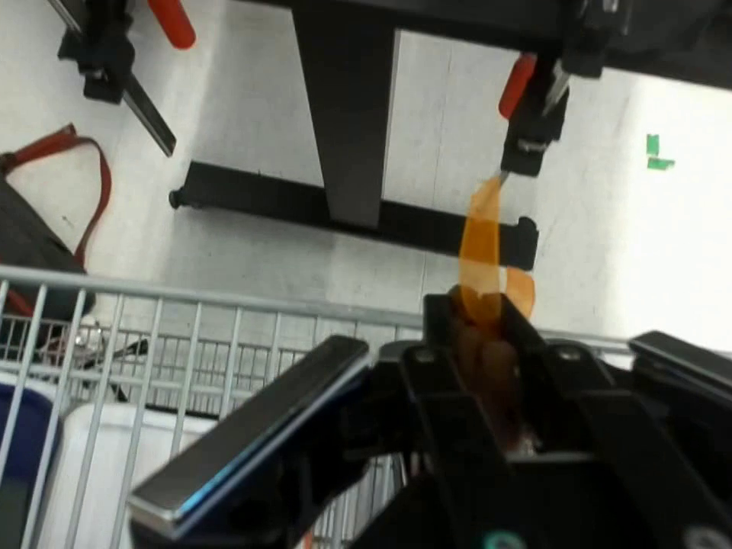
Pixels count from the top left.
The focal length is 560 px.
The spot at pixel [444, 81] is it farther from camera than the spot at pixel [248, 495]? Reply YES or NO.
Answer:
YES.
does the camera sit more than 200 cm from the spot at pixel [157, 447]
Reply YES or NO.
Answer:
NO.
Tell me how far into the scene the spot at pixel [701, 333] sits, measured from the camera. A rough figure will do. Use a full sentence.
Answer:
The spot at pixel [701, 333] lies at roughly 91 cm from the camera.
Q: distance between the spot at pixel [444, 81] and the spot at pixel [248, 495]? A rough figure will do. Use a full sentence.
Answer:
The real-world distance between the spot at pixel [444, 81] and the spot at pixel [248, 495] is approximately 103 cm.
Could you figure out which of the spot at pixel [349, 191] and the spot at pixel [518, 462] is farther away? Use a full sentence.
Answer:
Of the spot at pixel [349, 191] and the spot at pixel [518, 462], the one sitting further away is the spot at pixel [349, 191].
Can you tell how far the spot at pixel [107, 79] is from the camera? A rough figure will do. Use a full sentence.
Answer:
The spot at pixel [107, 79] sits 34 cm from the camera.
